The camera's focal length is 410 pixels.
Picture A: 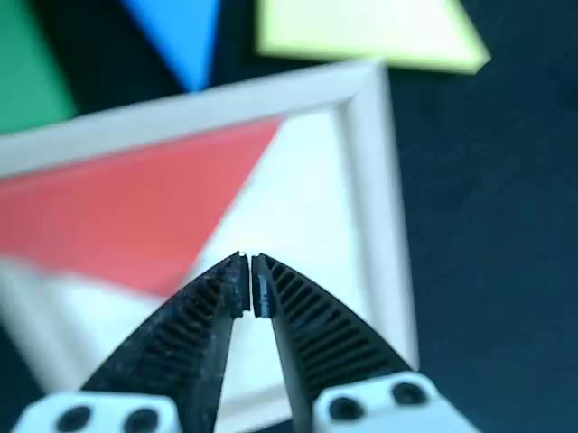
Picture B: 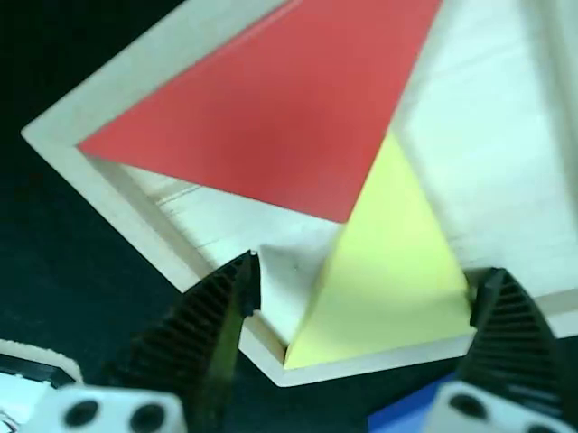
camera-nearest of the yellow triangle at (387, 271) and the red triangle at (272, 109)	the red triangle
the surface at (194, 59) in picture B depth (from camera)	9.7 cm
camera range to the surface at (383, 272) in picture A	16.2 cm
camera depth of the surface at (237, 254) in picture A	12.8 cm
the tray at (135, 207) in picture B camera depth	12.5 cm
